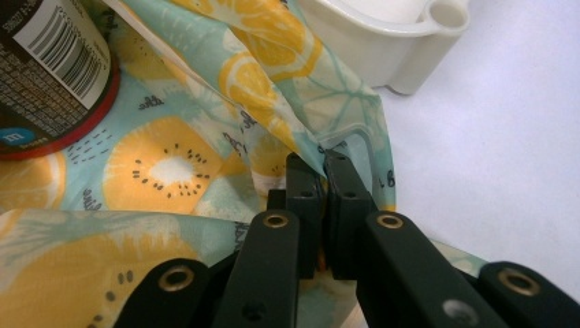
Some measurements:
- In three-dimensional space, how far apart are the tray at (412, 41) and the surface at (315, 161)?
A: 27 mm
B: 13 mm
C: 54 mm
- C
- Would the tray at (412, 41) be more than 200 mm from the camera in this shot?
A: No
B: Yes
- A
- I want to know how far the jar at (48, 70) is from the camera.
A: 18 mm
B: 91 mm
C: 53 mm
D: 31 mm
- B
